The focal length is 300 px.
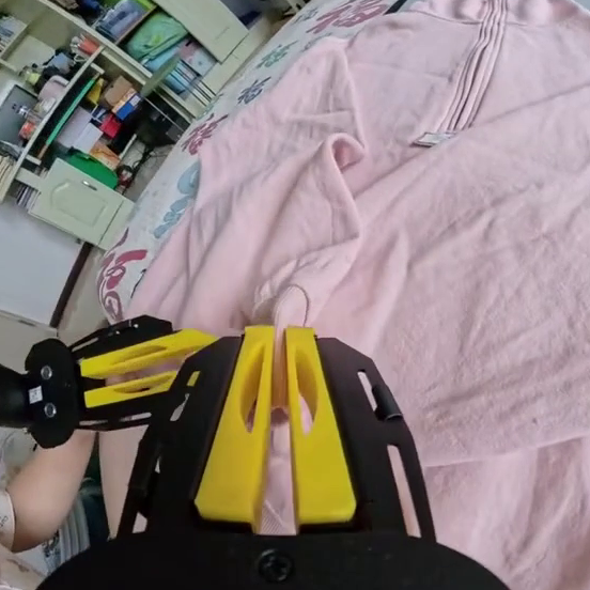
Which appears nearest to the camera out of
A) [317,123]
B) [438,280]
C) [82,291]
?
[438,280]

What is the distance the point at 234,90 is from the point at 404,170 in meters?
0.653

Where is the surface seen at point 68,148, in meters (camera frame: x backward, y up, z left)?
(-1.924, 1.293, 1.830)

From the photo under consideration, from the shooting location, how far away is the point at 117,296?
1.804 ft

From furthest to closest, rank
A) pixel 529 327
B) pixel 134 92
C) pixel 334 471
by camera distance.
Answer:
1. pixel 134 92
2. pixel 529 327
3. pixel 334 471

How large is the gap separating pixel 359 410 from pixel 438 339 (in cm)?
14.3

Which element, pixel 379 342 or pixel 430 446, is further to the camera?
pixel 379 342

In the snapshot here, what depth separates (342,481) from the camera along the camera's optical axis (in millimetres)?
61

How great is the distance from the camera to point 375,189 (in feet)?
0.892

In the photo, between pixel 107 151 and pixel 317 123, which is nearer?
pixel 317 123

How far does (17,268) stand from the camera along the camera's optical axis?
2.062m

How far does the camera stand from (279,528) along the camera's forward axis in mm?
192

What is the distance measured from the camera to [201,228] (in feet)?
1.275

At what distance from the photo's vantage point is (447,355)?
0.189 metres

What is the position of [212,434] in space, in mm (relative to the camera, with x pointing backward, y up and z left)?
(-71, -36, 21)

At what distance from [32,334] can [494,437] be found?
3.504 metres

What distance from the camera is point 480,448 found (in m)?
0.153

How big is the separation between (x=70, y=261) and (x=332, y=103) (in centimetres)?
307.8

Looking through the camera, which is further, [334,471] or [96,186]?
[96,186]

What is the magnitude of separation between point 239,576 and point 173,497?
2.5cm

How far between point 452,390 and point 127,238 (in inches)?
26.85

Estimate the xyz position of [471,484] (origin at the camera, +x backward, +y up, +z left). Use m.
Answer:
(-0.146, -0.114, -0.114)

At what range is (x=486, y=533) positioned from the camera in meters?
0.127
